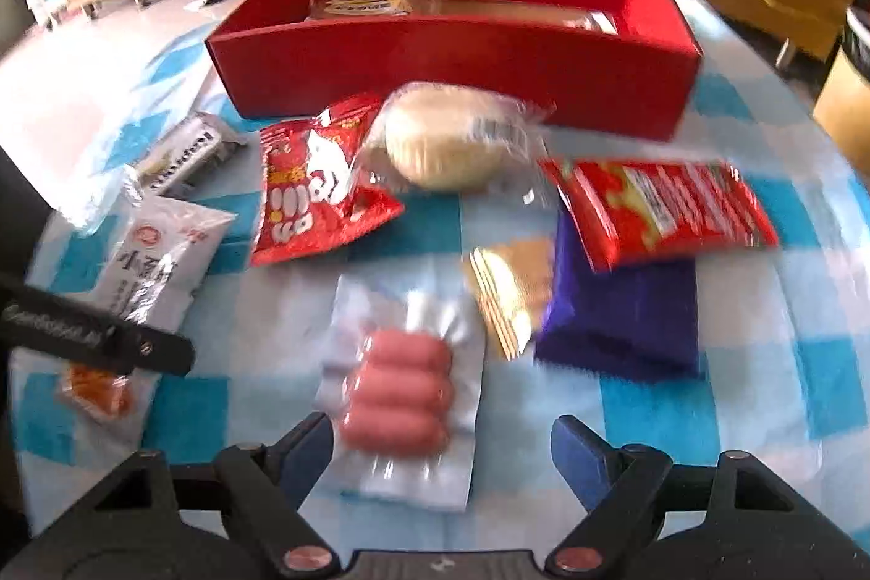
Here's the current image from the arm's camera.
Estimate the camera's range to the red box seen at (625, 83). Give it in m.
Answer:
Around 0.214 metres
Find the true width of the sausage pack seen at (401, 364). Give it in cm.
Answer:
Around 6.8 centimetres
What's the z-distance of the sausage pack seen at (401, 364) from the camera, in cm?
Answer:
Around 18.5 centimetres
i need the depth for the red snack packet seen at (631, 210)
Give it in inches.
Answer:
Around 7.4 inches
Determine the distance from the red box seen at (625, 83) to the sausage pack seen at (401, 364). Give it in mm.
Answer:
Around 189 millimetres
